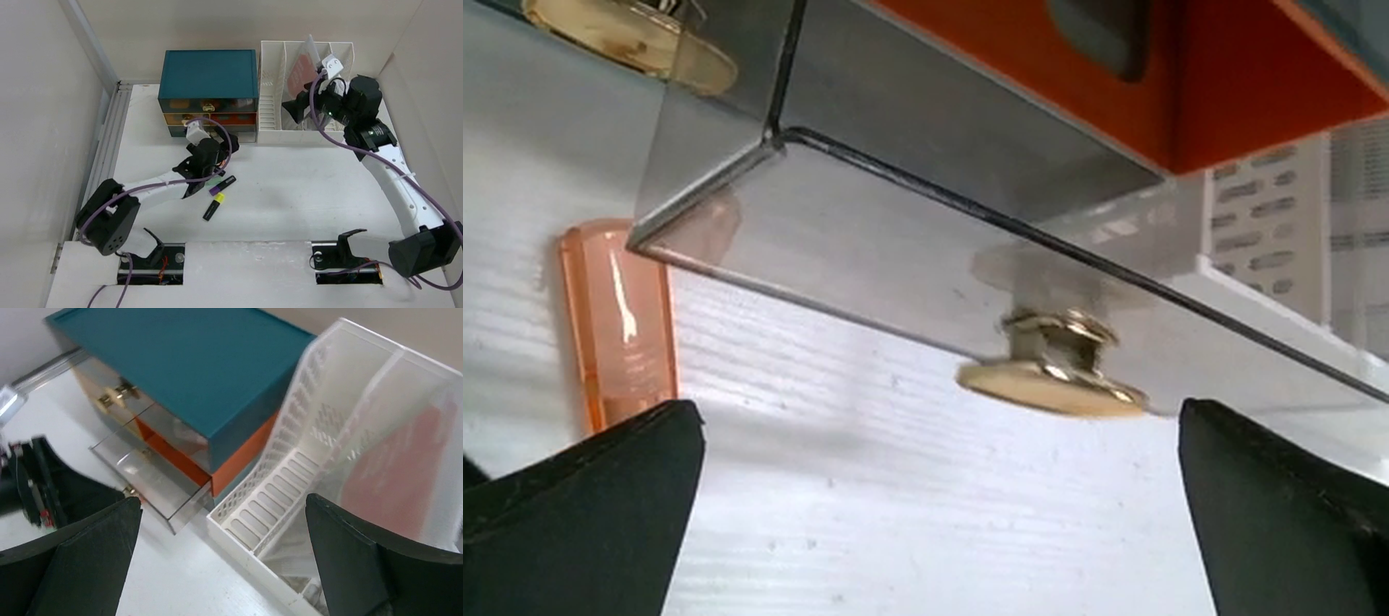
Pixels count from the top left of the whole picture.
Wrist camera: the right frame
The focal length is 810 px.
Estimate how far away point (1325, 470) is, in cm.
10.3
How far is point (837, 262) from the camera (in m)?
0.143
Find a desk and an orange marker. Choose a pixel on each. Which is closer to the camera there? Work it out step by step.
Desk: at (920, 565), depth ~ 27.7 cm
Orange marker: at (616, 325), depth ~ 21.3 cm
Depths: 21.3 < 27.7
Closer to the camera: orange marker
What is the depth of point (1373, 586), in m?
0.079
